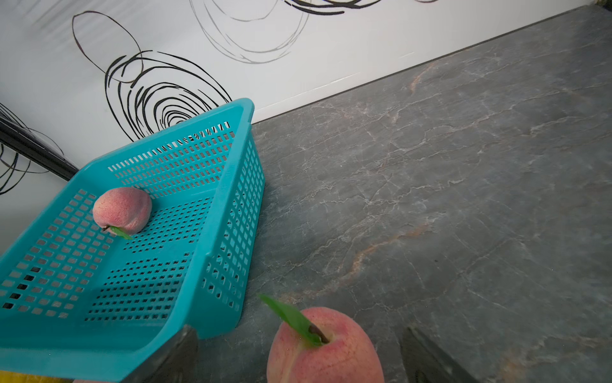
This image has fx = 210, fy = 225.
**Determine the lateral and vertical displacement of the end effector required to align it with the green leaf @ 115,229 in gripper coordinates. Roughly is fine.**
Left: 29 centimeters / down: 11 centimeters.

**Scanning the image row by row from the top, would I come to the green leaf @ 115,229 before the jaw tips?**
Yes.

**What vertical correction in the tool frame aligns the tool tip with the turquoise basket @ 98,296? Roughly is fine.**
Down: 19 centimeters.

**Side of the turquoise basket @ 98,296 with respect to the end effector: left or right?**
Left.

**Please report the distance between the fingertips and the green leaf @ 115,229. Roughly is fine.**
Approximately 38 centimeters.

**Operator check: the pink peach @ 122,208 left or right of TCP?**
Left.

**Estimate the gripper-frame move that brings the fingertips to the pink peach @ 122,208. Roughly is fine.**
Left: 28 centimeters / down: 8 centimeters / forward: 22 centimeters.

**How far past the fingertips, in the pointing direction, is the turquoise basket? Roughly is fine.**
Approximately 16 centimeters.

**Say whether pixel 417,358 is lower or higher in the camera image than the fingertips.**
Lower.

